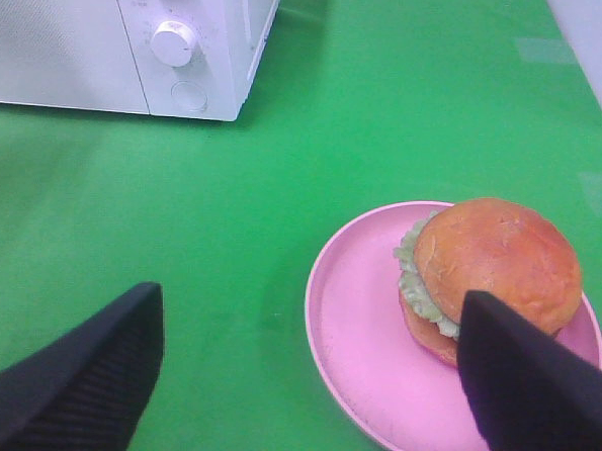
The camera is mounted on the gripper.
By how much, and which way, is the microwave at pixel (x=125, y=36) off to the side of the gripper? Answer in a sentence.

Centering the tool tip on the microwave at pixel (x=125, y=36) calls for a sideways translation of 16 cm to the left.

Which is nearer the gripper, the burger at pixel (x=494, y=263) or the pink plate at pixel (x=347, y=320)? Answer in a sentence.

Comparing distances from the fingertips to the pink plate at pixel (x=347, y=320) and to the burger at pixel (x=494, y=263), the shorter one belongs to the burger.

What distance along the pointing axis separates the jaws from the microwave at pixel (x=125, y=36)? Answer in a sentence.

Depth-wise, along the approach, the microwave at pixel (x=125, y=36) lies in front of the fingers by 38 cm.

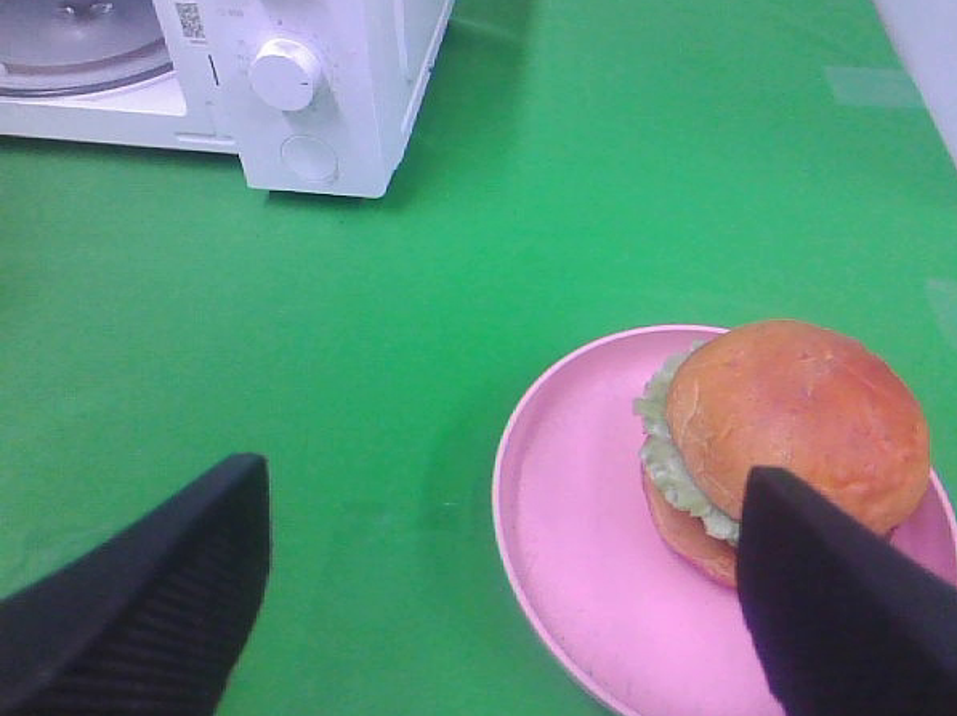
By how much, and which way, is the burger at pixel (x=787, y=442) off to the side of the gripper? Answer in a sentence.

Centering the tool tip on the burger at pixel (x=787, y=442) calls for a sideways translation of 11 cm to the right.

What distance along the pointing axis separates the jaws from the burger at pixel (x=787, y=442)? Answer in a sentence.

Depth-wise, along the approach, the burger at pixel (x=787, y=442) lies in front of the fingers by 17 cm.

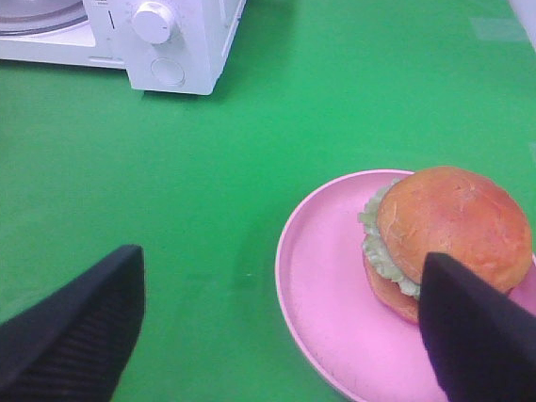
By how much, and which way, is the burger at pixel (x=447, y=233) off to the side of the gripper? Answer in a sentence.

Centering the tool tip on the burger at pixel (x=447, y=233) calls for a sideways translation of 11 cm to the right.

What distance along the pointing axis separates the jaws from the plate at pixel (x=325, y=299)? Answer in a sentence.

Depth-wise, along the approach, the plate at pixel (x=325, y=299) lies in front of the fingers by 20 cm.

